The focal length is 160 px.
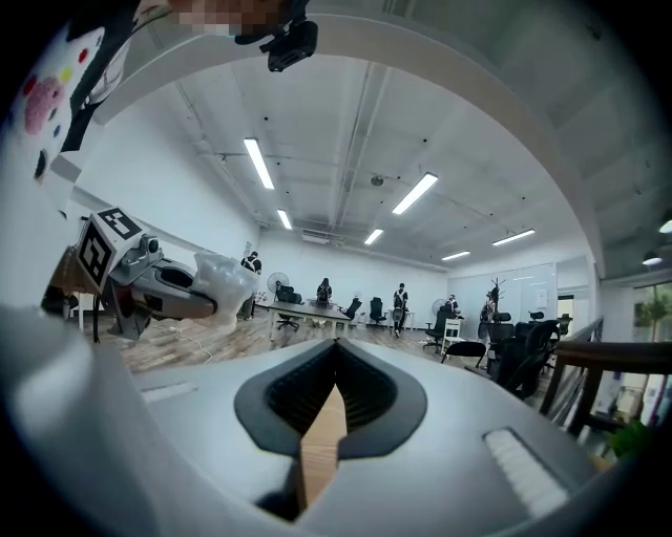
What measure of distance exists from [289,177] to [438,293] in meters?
6.772

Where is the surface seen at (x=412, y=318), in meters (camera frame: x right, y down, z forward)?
(2.964, 2.176, 5.638)

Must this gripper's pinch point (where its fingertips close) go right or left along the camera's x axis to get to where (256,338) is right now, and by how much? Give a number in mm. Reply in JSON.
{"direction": "left", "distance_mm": 1484}

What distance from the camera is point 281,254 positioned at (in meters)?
5.792

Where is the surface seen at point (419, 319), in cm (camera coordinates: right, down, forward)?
(336.4, 229.5, 575.9)

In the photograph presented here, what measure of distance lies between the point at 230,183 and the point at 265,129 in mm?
1838

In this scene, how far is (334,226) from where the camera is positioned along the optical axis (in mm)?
5354

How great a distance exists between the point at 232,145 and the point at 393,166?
316.5 centimetres

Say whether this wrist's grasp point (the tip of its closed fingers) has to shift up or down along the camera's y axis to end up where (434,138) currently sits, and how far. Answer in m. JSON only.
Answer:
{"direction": "up", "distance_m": 2.106}

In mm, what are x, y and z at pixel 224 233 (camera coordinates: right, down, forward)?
(-2962, -773, 3684)

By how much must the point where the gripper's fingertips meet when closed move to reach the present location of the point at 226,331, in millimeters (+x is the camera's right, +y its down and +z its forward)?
(-155, 50, 90)

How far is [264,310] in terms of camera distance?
4937 millimetres

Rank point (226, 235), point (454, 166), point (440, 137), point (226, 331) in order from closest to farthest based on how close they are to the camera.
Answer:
1. point (226, 331)
2. point (440, 137)
3. point (454, 166)
4. point (226, 235)

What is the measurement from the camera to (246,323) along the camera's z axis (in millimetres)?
3281

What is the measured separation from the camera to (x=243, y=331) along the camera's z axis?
2.762 metres

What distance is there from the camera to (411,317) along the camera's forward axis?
579.3 cm

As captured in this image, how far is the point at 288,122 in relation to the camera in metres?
1.979

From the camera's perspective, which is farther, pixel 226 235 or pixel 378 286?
pixel 378 286

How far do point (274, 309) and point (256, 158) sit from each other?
233.6cm

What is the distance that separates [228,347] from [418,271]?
21.511ft

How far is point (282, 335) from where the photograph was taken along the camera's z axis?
321.9 centimetres

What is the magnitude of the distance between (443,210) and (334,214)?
312.6cm

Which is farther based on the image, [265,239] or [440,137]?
[265,239]

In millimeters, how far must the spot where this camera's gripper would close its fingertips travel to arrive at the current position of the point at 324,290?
4849

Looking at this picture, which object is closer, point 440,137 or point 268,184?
point 440,137

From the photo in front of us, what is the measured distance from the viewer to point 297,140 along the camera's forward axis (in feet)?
7.643

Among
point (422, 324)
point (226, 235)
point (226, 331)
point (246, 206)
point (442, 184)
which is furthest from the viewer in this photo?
point (422, 324)
